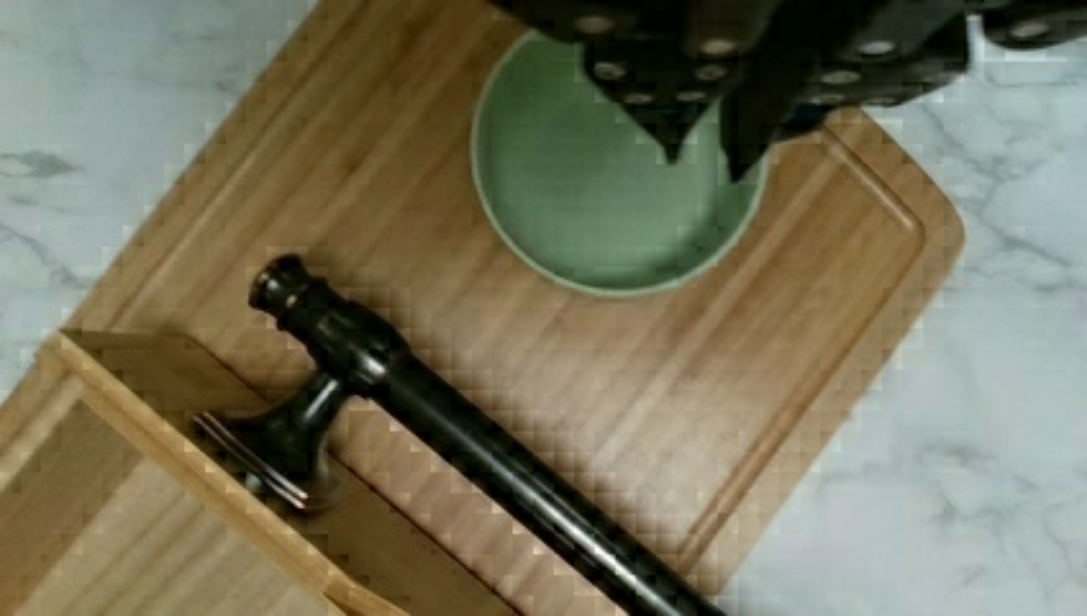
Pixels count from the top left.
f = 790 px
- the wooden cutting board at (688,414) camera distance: 34.7 cm.
